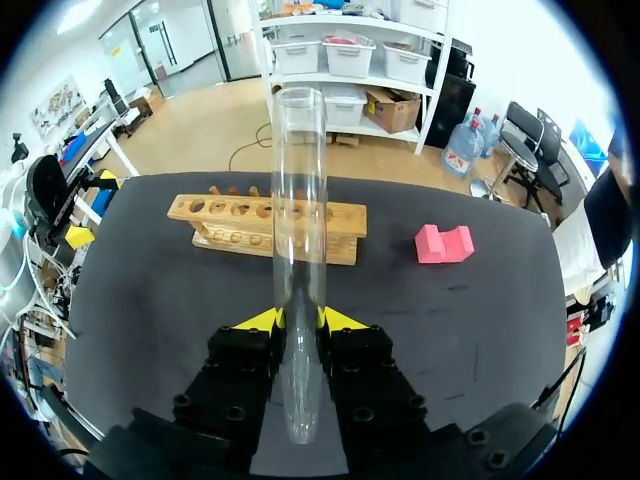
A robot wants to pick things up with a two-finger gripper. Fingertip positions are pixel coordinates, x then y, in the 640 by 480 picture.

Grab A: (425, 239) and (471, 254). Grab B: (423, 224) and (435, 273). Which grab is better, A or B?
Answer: B

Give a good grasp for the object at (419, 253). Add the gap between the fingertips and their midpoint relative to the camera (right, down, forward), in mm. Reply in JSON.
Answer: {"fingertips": [[433, 270], [440, 228]], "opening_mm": 74, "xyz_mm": [190, 22, 265]}

